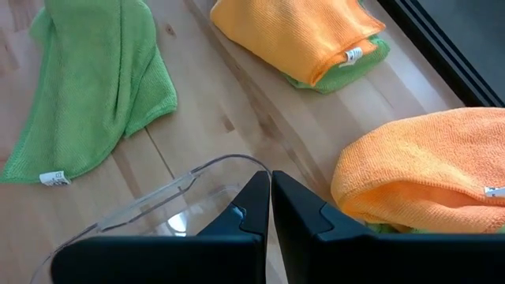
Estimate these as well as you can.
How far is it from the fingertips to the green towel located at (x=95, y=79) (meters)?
0.260
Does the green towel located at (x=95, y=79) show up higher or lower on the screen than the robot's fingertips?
higher
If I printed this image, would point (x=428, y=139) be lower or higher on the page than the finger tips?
higher
